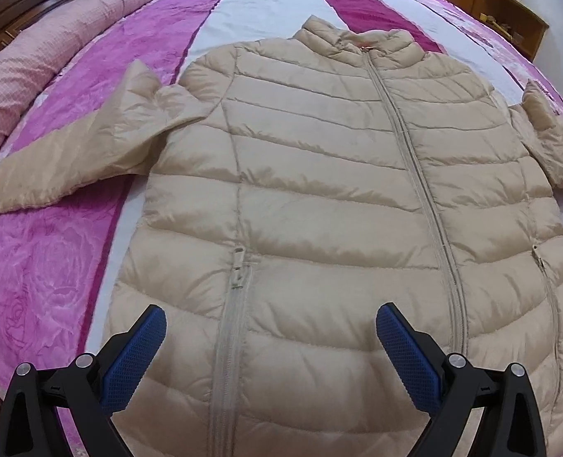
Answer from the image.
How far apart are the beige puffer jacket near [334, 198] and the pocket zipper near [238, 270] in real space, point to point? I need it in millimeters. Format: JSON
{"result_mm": 78}
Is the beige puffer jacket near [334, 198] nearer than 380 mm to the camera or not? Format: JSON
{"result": true}
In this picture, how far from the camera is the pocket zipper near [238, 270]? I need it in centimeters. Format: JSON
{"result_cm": 15}
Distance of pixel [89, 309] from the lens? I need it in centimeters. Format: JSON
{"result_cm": 15}
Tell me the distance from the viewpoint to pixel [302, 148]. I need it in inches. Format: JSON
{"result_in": 8}
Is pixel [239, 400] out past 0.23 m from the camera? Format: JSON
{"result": false}
